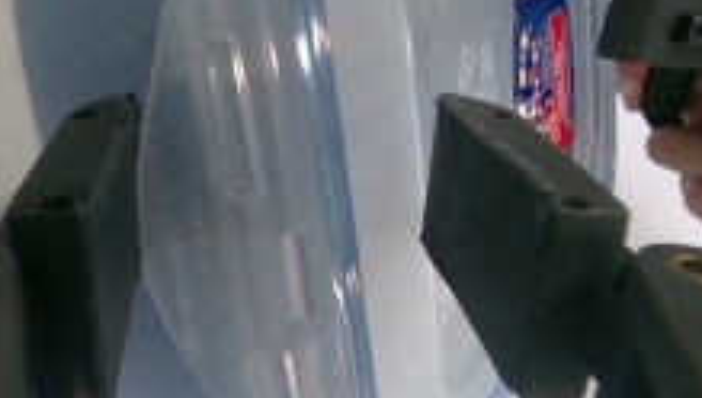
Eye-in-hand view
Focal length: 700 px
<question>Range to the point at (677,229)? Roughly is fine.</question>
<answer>approx. 52 cm</answer>
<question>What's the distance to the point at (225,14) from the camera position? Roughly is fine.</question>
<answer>approx. 9 cm</answer>
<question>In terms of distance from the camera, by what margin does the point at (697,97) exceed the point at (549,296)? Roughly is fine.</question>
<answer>approx. 21 cm</answer>
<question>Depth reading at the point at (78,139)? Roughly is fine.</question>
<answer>approx. 9 cm</answer>
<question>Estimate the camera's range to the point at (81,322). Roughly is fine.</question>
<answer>approx. 7 cm</answer>
